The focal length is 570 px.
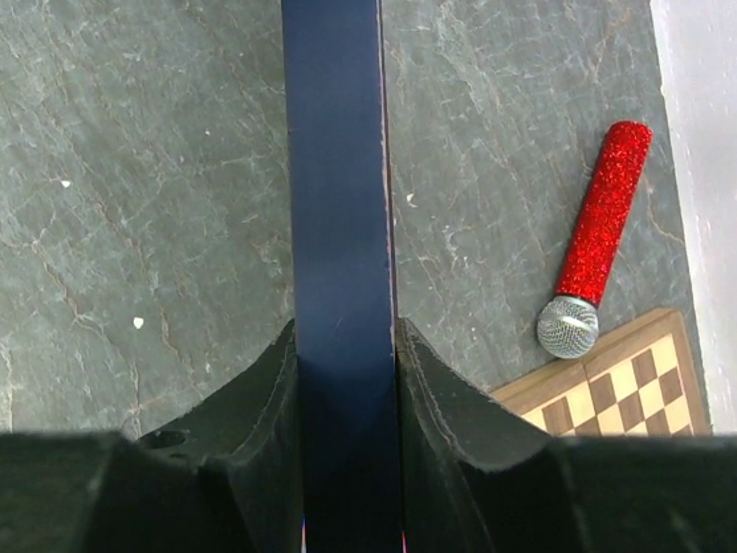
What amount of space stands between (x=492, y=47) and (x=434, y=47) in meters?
0.06

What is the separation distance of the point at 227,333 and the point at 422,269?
16.4 centimetres

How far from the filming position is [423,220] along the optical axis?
0.47 metres

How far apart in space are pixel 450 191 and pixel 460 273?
0.07 meters

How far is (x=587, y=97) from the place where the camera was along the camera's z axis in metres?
0.55

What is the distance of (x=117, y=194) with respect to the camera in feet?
1.20

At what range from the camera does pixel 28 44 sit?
34.2 cm

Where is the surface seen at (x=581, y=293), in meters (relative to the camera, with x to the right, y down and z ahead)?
(0.183, 0.015, 0.496)

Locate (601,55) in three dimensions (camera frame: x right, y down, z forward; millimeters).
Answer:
(229, -218, 560)

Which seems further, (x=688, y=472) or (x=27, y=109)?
(x=27, y=109)

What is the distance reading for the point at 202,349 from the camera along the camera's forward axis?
38.9 cm

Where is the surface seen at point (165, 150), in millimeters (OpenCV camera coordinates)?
(-136, -84, 378)

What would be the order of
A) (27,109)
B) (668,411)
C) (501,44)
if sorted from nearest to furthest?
(27,109)
(501,44)
(668,411)

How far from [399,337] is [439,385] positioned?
0.03m

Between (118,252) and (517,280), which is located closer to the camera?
(118,252)

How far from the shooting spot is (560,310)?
1.607 feet

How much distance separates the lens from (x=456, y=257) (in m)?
0.48

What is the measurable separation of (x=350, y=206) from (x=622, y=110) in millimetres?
553

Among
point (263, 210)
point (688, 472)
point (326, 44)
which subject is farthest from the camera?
point (263, 210)

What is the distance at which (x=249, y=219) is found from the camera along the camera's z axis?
15.90 inches

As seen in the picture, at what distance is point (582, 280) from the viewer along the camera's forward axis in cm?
50.0

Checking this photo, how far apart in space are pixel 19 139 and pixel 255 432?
0.34 m

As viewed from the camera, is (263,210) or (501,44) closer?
(263,210)
